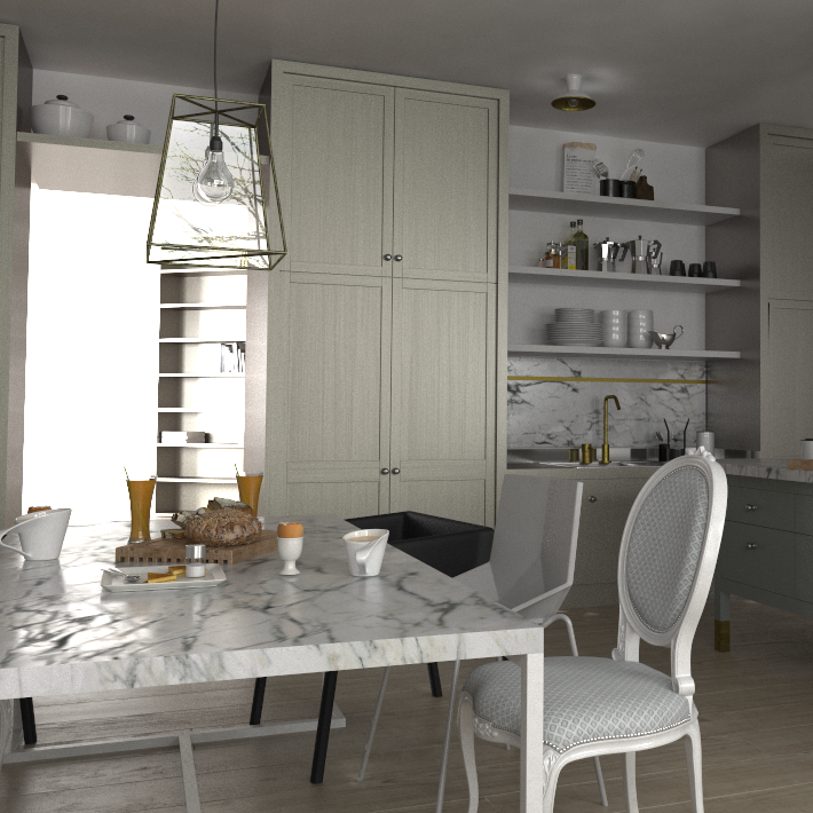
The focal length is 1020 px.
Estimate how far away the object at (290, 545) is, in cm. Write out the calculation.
Opposite edges: (290, 522), (290, 575)
Physical span ≈ 10.4 cm
Apparent span = 575 - 522 = 53 px
Depth = focal length · physical span / apparent span = 1020 · 10.4 / 53 = 200.2 cm
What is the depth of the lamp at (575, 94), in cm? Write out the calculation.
Opposite edges: (551, 103), (595, 103)
Physical span ≈ 19.6 cm
Apparent span = 595 - 551 = 44 px
Depth = focal length · physical span / apparent span = 1020 · 19.6 / 44 = 454.4 cm
